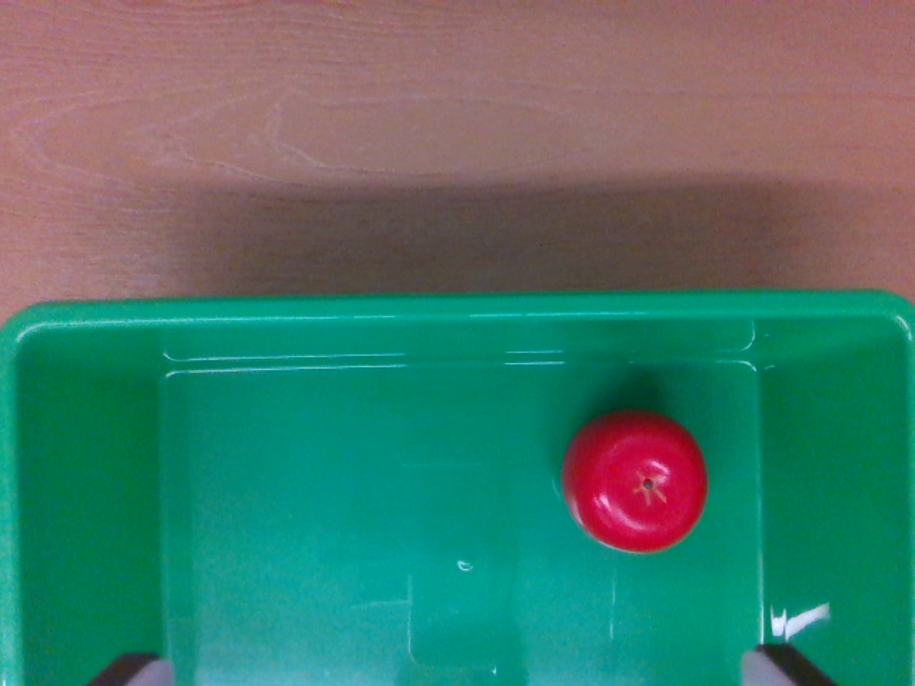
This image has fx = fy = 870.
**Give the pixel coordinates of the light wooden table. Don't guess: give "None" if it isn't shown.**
[458, 129]

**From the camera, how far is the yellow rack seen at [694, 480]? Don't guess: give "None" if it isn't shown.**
None

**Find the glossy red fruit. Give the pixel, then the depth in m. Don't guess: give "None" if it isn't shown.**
[634, 482], 0.437 m

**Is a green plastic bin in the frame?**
Yes

